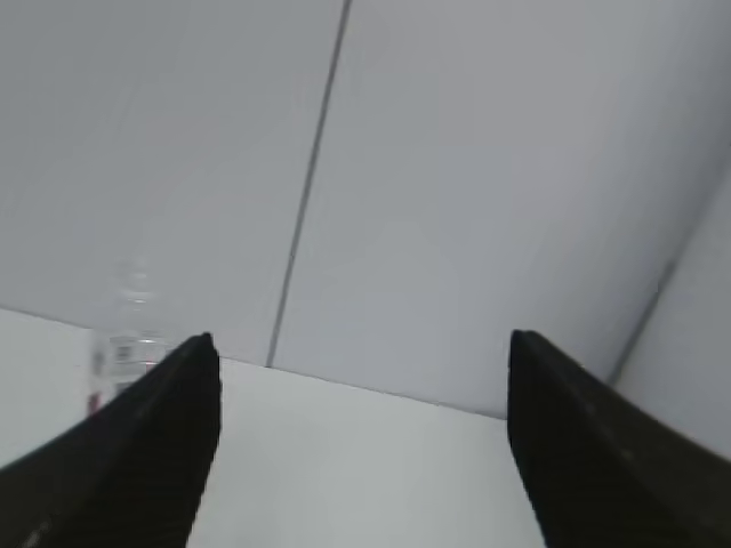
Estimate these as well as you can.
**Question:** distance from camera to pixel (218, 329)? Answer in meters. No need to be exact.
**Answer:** 0.63 meters

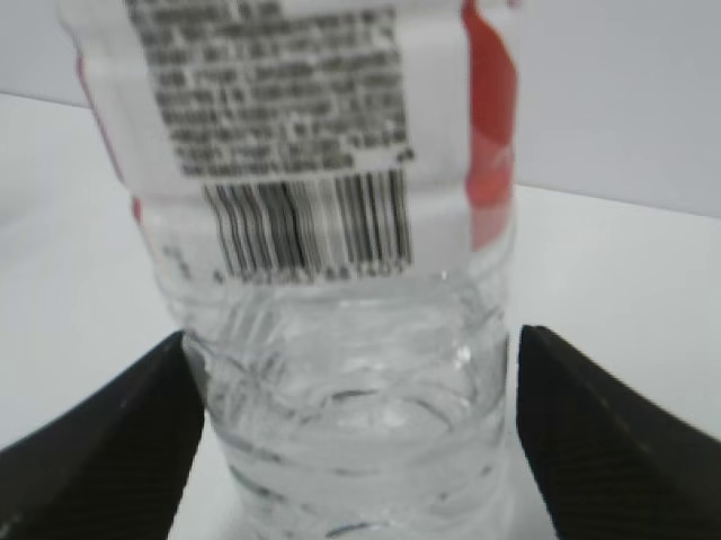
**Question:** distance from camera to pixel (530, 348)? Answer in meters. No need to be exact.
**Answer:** 0.11 meters

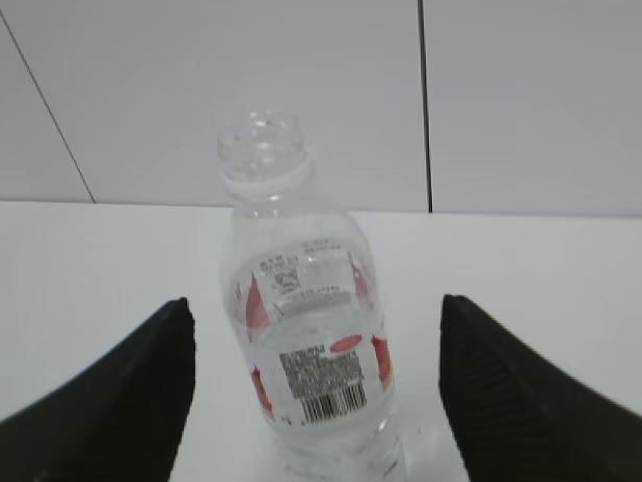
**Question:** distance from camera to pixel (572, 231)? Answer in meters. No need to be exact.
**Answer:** 0.42 meters

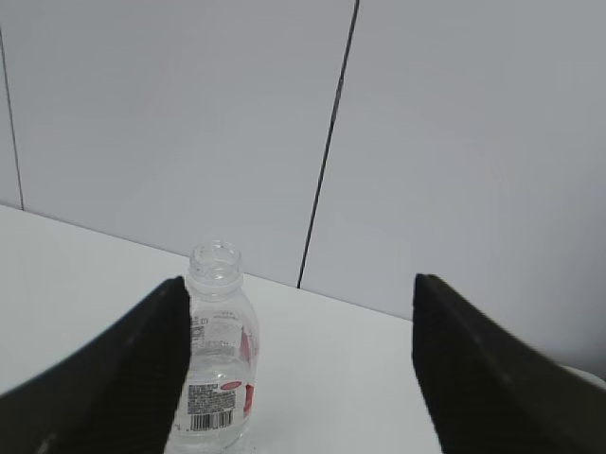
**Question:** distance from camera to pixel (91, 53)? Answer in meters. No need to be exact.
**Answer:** 0.49 meters

